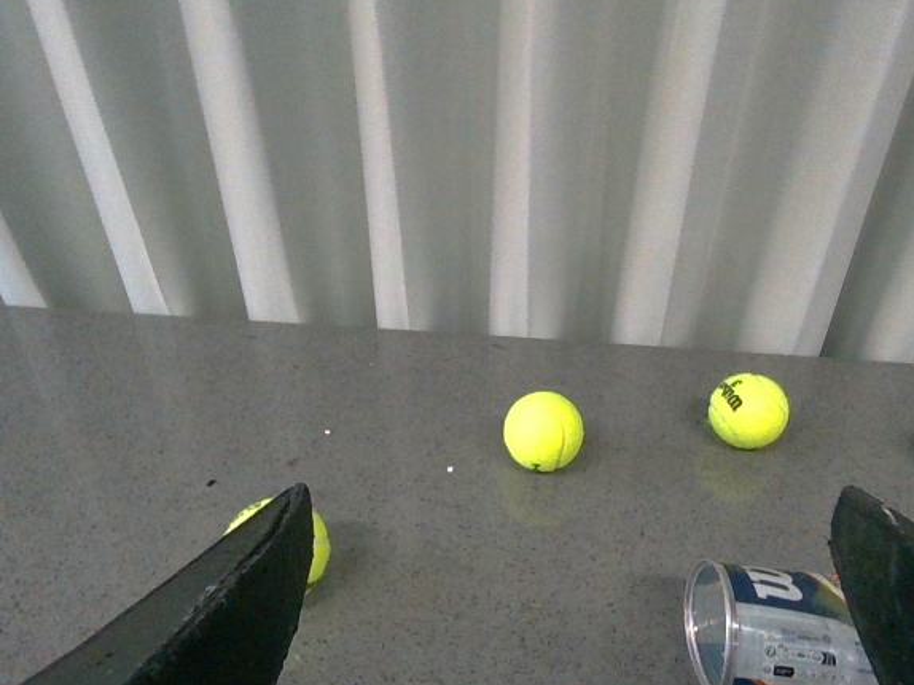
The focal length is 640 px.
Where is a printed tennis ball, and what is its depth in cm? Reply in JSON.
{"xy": [749, 410], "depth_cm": 55.8}
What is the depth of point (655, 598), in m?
0.437
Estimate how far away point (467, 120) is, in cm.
64.8
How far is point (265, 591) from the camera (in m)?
0.083
